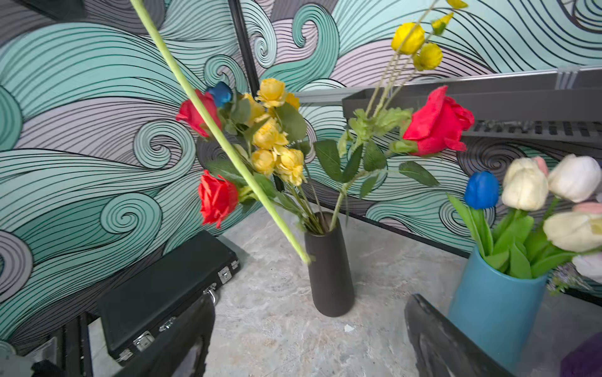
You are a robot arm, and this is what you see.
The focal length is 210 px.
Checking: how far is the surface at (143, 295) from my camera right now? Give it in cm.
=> 52.2 centimeters
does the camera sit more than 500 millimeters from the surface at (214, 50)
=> Yes
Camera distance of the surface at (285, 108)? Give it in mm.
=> 418 millimeters
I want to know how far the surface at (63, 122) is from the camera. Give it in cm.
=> 50.1 centimeters
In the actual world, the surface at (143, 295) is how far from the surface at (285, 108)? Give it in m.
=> 0.548 meters
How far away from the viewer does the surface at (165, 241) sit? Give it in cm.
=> 70.8 centimeters
